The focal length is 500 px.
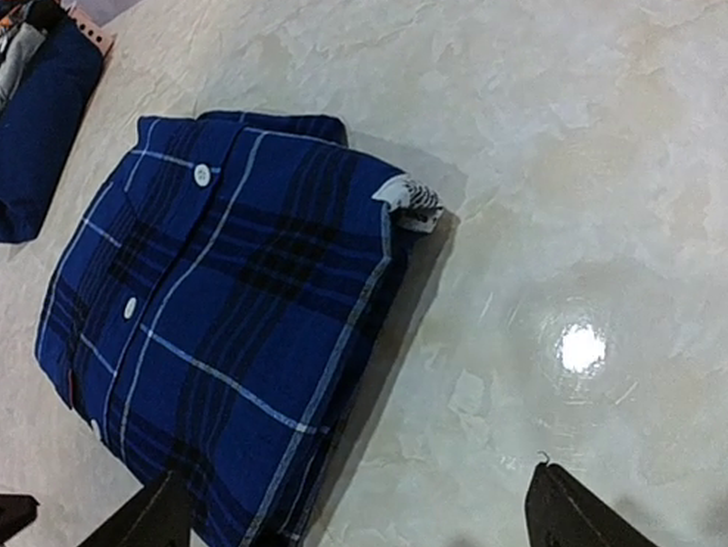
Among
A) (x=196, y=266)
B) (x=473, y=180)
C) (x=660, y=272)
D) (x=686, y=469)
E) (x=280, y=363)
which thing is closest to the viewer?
(x=686, y=469)

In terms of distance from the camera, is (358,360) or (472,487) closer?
(472,487)

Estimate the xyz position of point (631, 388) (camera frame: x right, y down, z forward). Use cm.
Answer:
(9.6, 4.3, 16.1)

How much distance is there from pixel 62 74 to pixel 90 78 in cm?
4.2

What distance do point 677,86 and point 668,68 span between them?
1.1 centimetres

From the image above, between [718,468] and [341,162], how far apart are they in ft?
0.647

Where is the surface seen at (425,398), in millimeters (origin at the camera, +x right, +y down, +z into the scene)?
(25, 52, 205)

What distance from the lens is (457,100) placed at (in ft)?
0.797

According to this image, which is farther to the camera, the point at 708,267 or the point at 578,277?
the point at 578,277

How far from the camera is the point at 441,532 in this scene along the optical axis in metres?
0.181

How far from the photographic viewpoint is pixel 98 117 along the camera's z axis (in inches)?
20.43

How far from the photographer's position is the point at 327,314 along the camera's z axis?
0.642ft

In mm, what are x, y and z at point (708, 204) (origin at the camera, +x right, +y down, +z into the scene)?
(134, -25, 162)

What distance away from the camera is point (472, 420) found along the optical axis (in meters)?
0.190

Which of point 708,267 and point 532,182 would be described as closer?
point 708,267

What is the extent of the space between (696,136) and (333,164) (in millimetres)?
160

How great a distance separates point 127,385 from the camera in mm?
241

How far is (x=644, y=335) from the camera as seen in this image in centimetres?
16.4

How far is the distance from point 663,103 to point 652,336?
10.1 centimetres

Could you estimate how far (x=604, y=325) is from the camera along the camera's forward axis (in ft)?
0.571

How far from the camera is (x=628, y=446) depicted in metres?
0.156

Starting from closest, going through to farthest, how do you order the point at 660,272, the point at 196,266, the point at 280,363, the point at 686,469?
1. the point at 686,469
2. the point at 660,272
3. the point at 280,363
4. the point at 196,266

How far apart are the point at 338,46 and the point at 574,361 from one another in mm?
246
